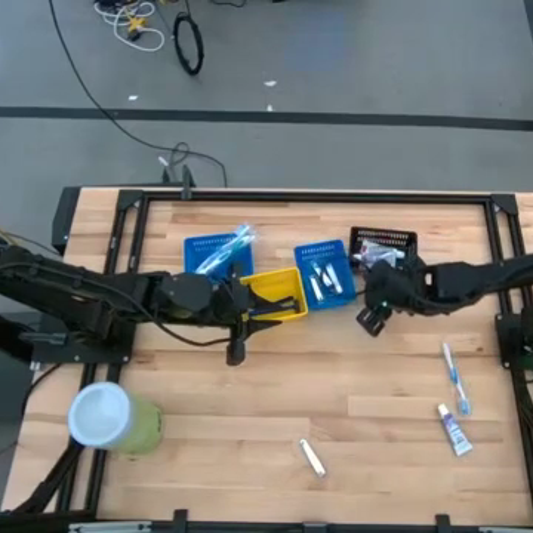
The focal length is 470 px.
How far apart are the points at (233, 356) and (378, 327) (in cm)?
29.7
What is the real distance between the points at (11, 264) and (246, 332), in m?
0.366
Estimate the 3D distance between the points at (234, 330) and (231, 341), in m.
0.031
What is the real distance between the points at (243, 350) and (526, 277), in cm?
45.6
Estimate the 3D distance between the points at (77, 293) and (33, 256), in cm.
8.3
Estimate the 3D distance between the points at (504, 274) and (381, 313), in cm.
26.7
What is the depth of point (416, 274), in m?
0.815
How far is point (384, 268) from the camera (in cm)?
89.5
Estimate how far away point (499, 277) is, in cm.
72.7
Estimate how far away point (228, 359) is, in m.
0.784
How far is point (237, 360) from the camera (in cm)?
77.5
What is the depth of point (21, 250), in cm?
69.3
